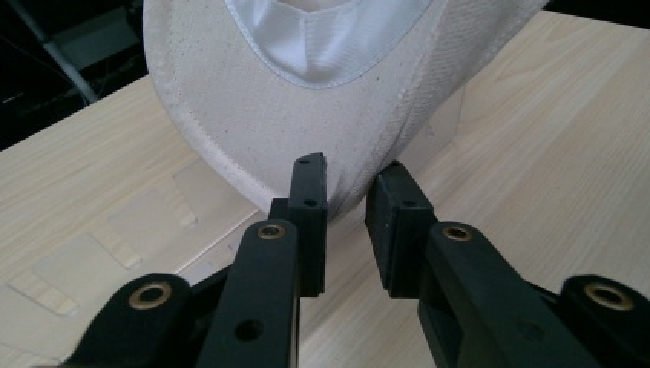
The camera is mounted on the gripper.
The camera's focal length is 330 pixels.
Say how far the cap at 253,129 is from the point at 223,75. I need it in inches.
roughly 1.4 inches
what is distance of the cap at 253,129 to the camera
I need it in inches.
I'd estimate 7.1 inches.
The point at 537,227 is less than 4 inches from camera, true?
No.
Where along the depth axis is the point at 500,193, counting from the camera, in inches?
Close to 8.9 inches.
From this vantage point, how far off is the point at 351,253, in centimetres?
Estimated at 21.4 centimetres.
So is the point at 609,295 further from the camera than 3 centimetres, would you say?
Yes.
